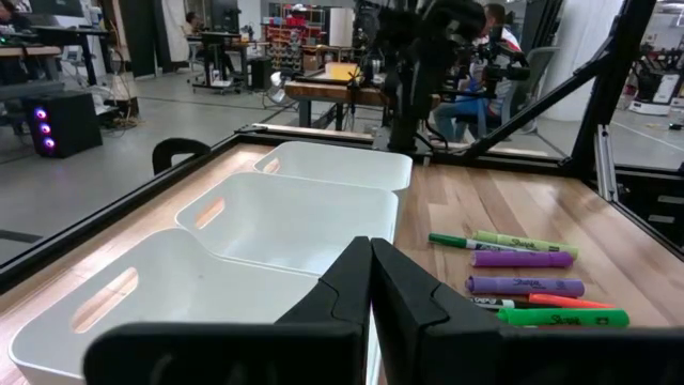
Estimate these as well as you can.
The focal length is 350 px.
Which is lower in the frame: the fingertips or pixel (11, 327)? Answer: pixel (11, 327)
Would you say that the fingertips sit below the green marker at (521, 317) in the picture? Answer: no
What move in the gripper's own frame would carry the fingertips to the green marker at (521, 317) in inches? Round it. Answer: 6 to the right, 6 down, 6 forward
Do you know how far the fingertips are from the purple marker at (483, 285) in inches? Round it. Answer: 11
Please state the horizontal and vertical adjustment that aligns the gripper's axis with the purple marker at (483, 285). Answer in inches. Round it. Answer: 5 to the right, 6 down
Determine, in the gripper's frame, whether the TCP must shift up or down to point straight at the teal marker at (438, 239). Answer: down
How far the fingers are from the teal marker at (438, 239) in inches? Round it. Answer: 14
